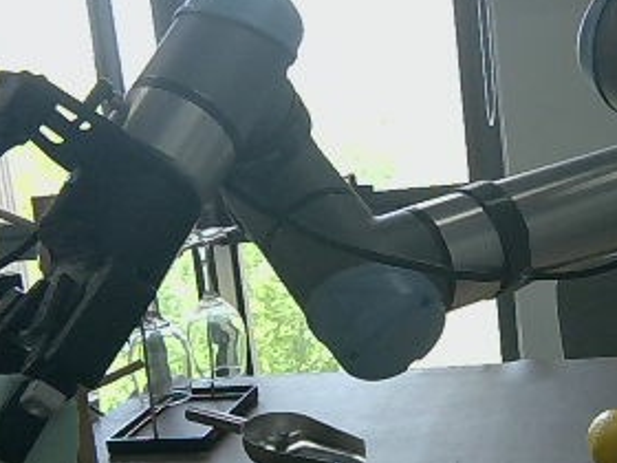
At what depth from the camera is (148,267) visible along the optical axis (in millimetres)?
520

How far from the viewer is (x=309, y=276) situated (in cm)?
59.4

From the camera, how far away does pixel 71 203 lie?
0.525m

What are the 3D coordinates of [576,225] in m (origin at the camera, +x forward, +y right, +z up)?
(0.631, 0.168, 0.004)

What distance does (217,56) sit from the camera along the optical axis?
1.850 feet

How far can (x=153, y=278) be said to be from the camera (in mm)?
524

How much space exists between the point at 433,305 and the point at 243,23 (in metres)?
0.190

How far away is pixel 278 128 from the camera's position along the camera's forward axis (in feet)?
1.927

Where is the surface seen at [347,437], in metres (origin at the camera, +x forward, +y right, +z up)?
(1.154, 0.044, -0.233)

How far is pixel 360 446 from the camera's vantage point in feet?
3.748

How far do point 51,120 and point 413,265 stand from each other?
0.208 metres

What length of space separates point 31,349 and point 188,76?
0.164 meters

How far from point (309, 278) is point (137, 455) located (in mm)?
743

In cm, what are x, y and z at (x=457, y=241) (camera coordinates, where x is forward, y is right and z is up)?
(60.2, 8.8, -0.6)

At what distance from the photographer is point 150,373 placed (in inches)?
53.95

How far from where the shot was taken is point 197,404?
4.575 ft

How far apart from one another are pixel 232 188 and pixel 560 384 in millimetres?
833
